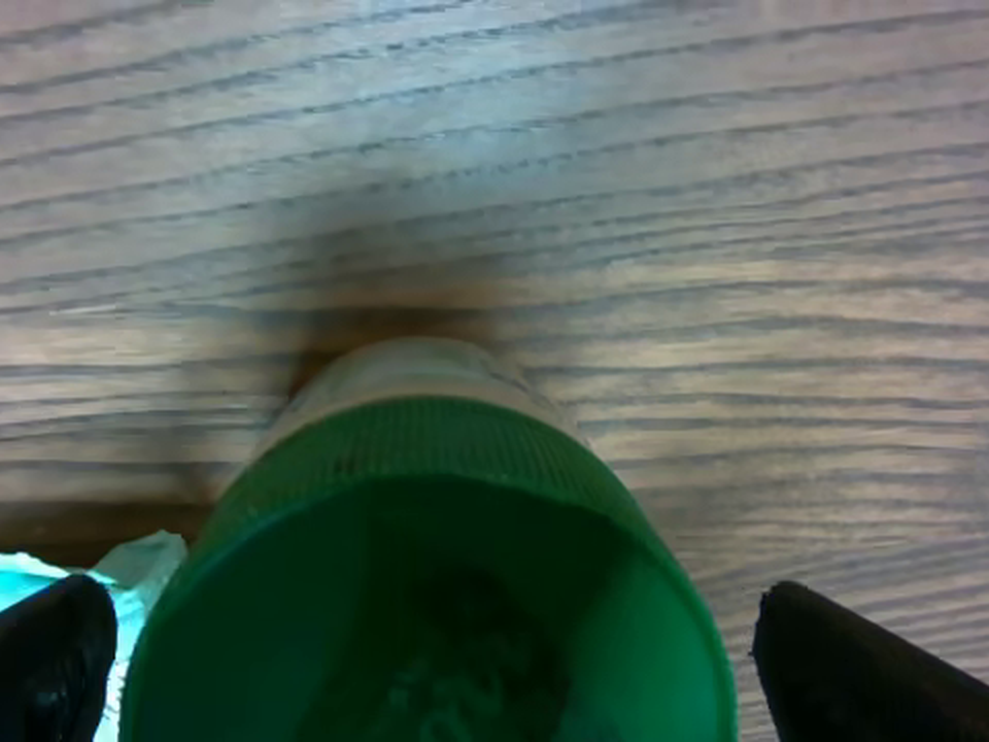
Q: fingers to the green-lidded jar how far
A: 0.033 metres
